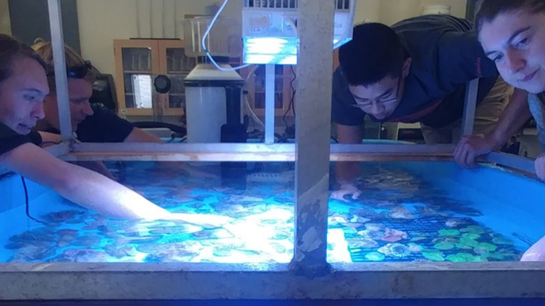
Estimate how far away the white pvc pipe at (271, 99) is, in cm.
183.7
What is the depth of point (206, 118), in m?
2.22
